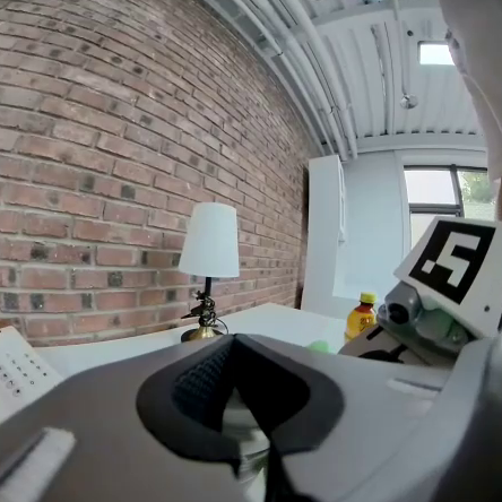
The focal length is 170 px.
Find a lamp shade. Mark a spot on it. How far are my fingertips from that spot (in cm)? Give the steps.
Where the fingertips would meet: at (247, 331), depth ≈ 11.0 cm
Lamp shade: at (209, 254), depth ≈ 38.2 cm
Ahead = object depth − fingertip depth = 38.2 − 11.0 = 27.2 cm
Right of the fingertips ≈ -6.7 cm
Down from the fingertips ≈ -5.0 cm
Distance = √(ahead² + right² + down²) = √(27.2² + (-6.7)² + (-5.0)²) = 28.5 cm
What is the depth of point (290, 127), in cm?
124.4
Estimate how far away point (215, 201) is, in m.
0.658
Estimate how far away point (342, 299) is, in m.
1.207
